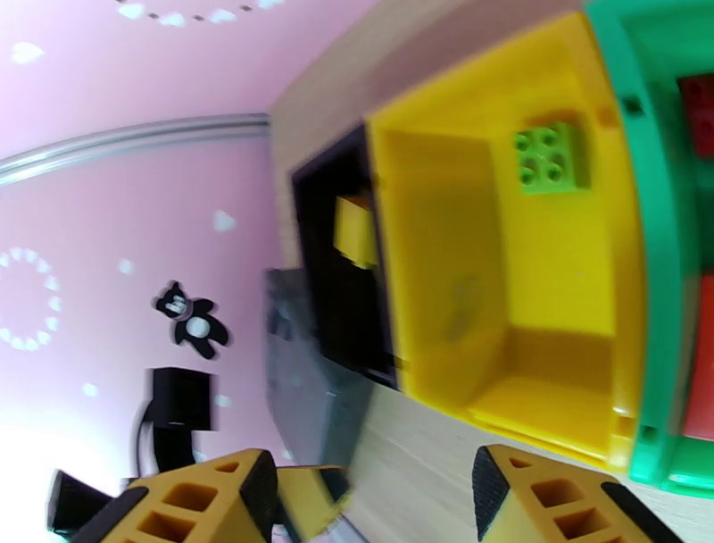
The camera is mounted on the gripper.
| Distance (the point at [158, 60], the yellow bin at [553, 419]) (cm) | 45.0 |
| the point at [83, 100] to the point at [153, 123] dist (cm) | 16.5 |
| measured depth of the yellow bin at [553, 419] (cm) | 15.6 |
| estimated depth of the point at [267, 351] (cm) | 52.3 |
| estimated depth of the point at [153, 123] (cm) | 46.9 |
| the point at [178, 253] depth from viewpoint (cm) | 54.2 |
